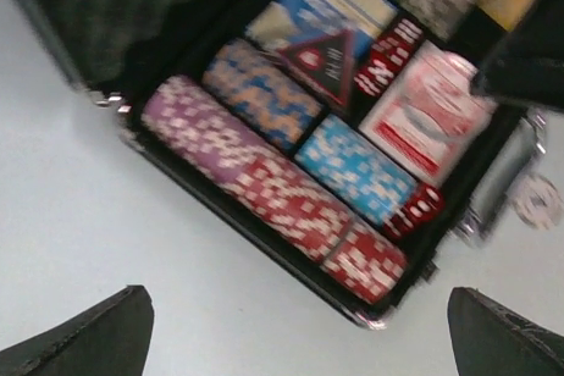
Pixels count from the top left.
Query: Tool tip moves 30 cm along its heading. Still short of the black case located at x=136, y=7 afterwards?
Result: no
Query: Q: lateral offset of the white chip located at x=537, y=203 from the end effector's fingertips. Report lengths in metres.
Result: 0.181 m right
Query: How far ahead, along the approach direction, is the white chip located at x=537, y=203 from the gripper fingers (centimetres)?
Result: 19.0 cm
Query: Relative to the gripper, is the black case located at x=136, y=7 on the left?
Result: yes
